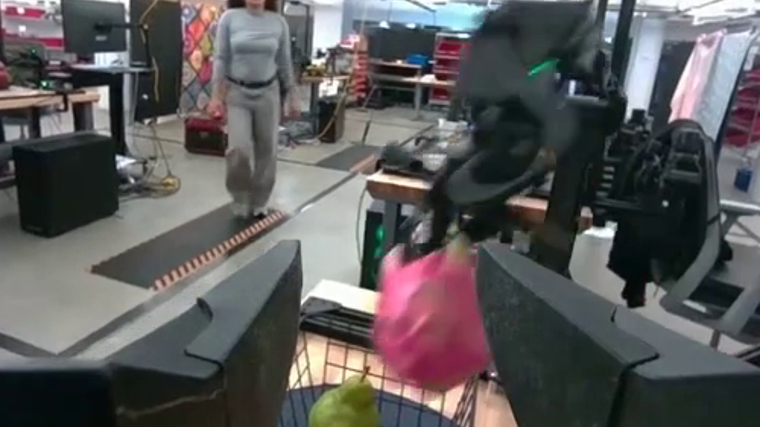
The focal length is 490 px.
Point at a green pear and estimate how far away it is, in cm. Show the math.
Position in the image: (344, 414)
Edge pixels: (310, 411), (377, 411)
Apparent span = 377 − 310 = 67 px
Actual span ≈ 7.7 cm
Distance from the camera = focal length × actual span / apparent span = 490 × 7.7 / 67 = 56.3 cm
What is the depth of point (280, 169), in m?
5.058
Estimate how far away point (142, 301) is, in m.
2.472
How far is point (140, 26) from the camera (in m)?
4.129
